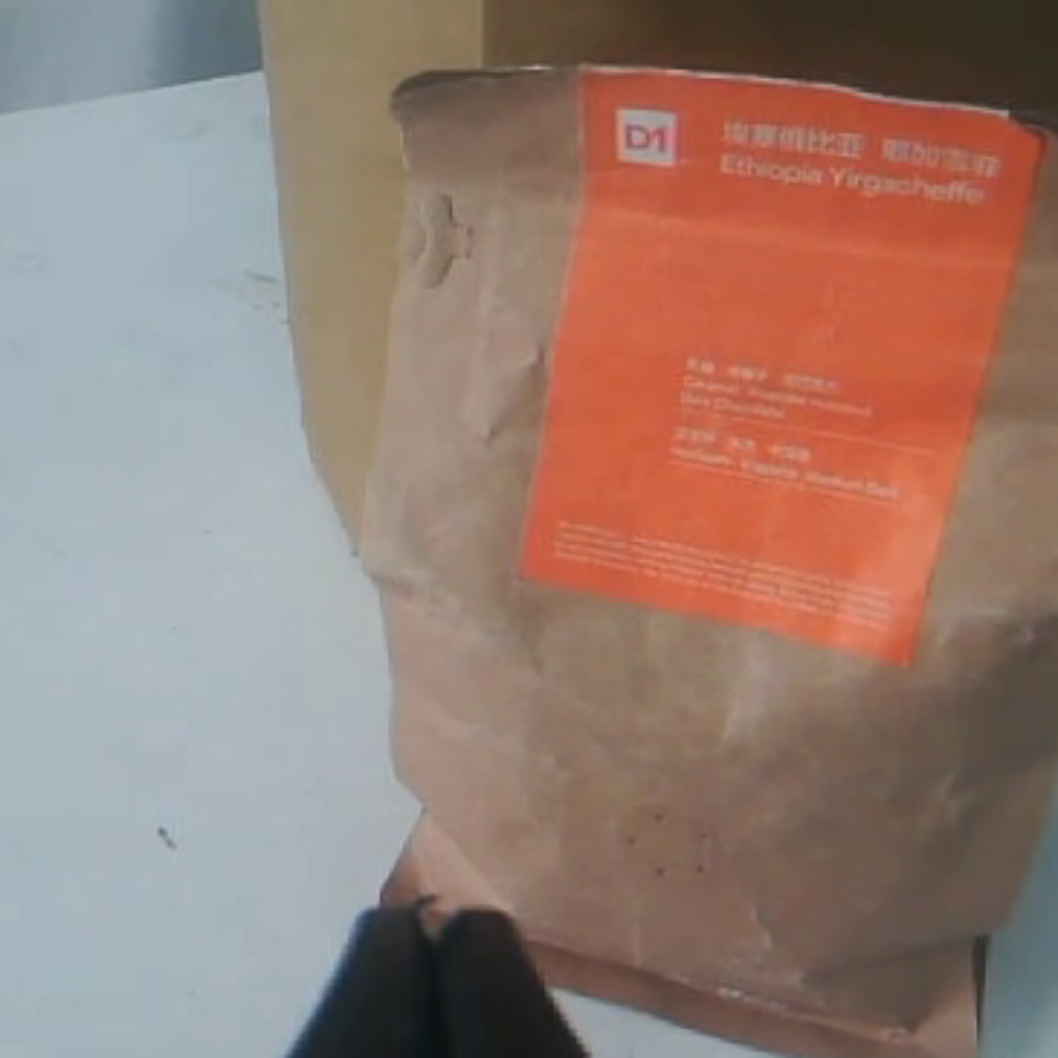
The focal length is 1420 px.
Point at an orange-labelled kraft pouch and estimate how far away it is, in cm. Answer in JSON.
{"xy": [769, 549], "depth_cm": 24.8}
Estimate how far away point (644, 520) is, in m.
0.255
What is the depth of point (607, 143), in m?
0.246
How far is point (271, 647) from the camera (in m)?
0.404
